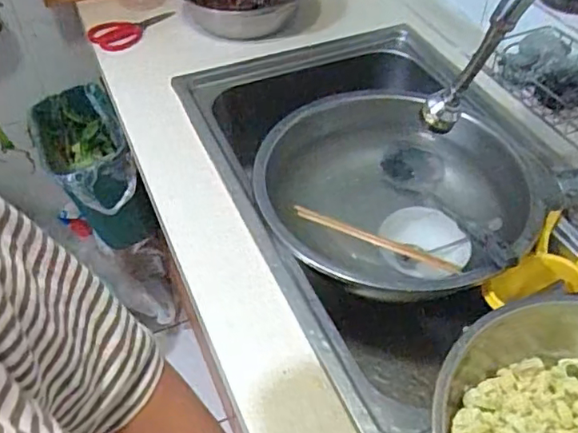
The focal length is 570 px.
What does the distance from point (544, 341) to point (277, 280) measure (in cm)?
28.4

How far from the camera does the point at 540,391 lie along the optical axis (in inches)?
20.71

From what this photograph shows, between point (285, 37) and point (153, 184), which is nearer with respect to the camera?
point (153, 184)

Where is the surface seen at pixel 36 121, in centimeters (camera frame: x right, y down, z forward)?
(-53.7, -20.3, 122.2)

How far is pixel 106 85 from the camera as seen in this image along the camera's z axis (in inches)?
41.74

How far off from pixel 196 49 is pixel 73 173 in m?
0.313

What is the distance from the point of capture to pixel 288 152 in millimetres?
856

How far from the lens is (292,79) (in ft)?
3.275

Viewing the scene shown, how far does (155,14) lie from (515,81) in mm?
686

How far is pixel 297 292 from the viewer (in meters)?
0.650

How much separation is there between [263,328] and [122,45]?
2.176ft

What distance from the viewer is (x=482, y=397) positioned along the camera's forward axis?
51.4 cm

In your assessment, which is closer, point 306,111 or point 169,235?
point 169,235

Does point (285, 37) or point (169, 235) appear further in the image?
point (285, 37)

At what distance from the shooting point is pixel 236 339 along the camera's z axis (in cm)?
60.9

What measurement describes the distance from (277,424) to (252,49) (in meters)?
0.695

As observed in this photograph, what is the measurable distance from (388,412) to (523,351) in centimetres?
14.9

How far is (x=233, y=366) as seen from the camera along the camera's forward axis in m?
0.593

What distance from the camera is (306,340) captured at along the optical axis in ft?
1.964

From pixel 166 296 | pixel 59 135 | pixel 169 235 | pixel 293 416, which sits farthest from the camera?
pixel 166 296

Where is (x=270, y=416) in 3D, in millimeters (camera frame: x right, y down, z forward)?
(-18, 195, 560)

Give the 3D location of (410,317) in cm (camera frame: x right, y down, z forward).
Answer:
(17.0, 14.1, 80.0)

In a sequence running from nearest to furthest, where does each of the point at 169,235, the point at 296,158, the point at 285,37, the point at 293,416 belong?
the point at 293,416 < the point at 169,235 < the point at 296,158 < the point at 285,37
